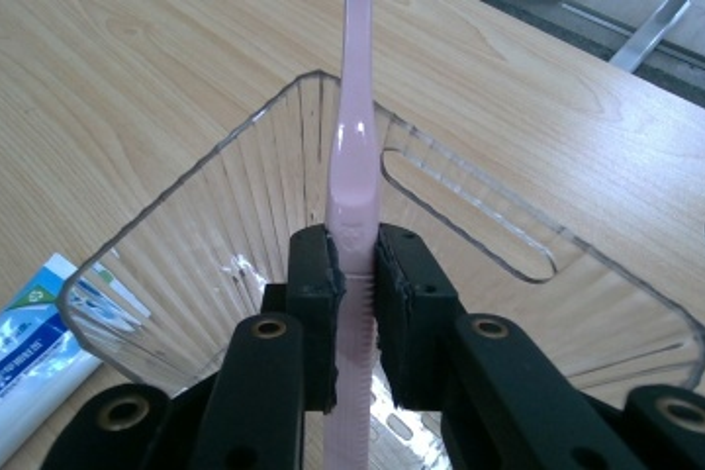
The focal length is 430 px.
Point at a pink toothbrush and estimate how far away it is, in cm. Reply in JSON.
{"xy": [355, 187], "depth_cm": 9.3}
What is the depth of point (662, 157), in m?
0.251
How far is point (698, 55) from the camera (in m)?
1.159
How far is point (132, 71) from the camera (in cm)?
28.3
